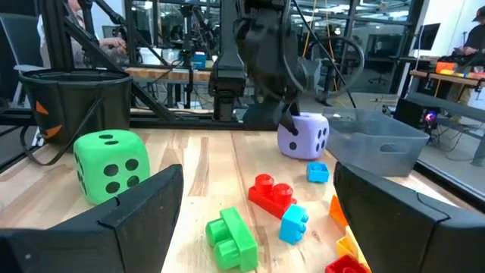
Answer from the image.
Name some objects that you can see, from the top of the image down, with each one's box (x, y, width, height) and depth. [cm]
- office chair: [0, 14, 44, 93]; 169.9 cm
- computer monitor: [414, 24, 26, 26]; 330.6 cm
- computer monitor: [367, 34, 35, 24]; 483.4 cm
- office chair: [365, 61, 28, 25]; 498.0 cm
- black bucket: [20, 69, 113, 81]; 40.0 cm
- gray plastic bin: [324, 108, 105, 69]; 41.6 cm
- green toy block: [74, 130, 76, 75]; 30.7 cm
- blue toy block: [307, 162, 23, 21]; 41.5 cm
- red toy block: [249, 174, 47, 45]; 32.8 cm
- blue toy block: [279, 205, 29, 40]; 27.9 cm
- green toy block: [205, 207, 53, 65]; 24.5 cm

